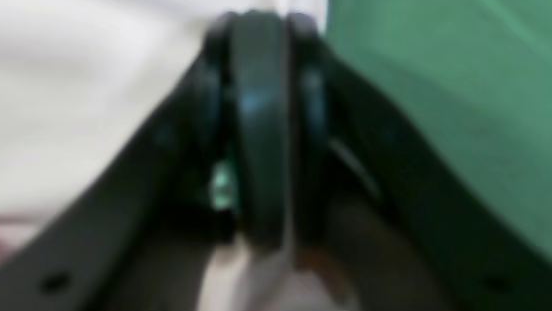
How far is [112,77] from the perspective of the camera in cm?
12.5

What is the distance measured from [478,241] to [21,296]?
51mm

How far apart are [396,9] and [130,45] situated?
0.06 meters

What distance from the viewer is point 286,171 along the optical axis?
0.309 ft

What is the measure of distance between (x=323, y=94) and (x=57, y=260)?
4.8 cm

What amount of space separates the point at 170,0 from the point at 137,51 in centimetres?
1.4

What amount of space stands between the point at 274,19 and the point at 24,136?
0.235 ft

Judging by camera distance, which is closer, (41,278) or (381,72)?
(41,278)

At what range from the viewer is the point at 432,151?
0.261 ft

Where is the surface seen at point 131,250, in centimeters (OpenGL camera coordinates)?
(-1.7, -1.1, -6.7)

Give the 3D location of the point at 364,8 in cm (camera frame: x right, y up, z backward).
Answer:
(1.9, 3.2, -11.4)

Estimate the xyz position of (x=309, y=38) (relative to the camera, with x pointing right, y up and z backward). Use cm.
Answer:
(0.6, 2.2, -9.8)

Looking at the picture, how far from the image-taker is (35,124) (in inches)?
5.20

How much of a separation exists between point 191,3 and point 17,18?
0.04 metres

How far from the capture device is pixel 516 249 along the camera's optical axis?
0.07 meters

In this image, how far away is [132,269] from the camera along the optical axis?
6.6 centimetres

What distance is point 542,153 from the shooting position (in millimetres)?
105

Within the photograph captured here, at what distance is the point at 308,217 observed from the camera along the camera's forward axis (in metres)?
0.10

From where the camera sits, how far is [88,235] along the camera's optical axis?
0.07m
